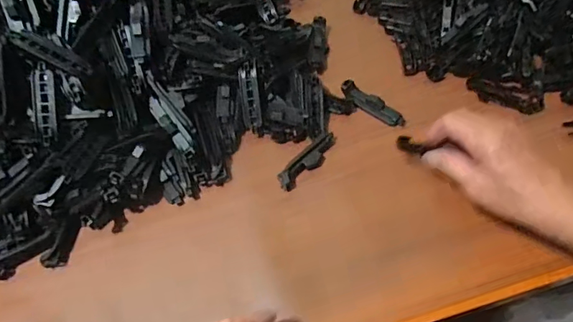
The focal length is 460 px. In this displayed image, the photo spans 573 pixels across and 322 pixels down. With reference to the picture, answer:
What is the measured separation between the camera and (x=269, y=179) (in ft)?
1.524

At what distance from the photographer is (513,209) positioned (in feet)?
1.161

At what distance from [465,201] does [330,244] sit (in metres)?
0.127

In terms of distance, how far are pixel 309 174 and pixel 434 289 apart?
157 mm

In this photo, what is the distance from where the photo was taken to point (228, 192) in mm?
459

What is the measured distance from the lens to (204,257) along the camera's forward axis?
0.425m

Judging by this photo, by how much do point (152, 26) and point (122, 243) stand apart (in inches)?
8.33

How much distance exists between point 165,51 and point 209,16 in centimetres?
6.9

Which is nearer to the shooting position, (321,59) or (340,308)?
(340,308)

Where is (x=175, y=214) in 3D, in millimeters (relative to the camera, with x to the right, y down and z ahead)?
(-108, 52, 446)

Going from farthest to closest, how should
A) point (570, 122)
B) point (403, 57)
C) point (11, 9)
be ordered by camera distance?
point (403, 57) → point (570, 122) → point (11, 9)

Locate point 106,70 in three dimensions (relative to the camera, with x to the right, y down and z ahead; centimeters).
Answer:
(-16.9, -8.5, 43.2)

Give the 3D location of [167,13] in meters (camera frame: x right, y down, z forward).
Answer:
(-0.120, -0.149, 0.462)

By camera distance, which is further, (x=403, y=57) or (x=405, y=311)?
(x=403, y=57)

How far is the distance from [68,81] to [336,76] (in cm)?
27.5

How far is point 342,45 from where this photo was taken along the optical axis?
1.778 feet

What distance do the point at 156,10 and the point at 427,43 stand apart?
0.958 feet

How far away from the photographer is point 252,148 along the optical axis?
477 mm

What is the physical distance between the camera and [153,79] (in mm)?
444

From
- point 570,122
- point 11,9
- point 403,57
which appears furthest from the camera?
point 403,57

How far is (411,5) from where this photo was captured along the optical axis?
54.7 centimetres

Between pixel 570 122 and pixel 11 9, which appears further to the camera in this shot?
pixel 570 122

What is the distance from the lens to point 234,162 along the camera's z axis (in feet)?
1.544
